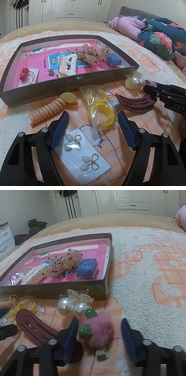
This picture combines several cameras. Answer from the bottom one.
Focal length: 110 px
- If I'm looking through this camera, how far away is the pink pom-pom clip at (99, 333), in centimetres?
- It's 9.6 centimetres away.
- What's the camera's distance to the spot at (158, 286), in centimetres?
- It's 15.7 centimetres away.
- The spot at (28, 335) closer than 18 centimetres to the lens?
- Yes.
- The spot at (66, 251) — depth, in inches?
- 13.2 inches.
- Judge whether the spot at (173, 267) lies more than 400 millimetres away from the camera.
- No.
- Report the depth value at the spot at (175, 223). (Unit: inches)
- The spot at (175, 223) sits about 30.4 inches away.
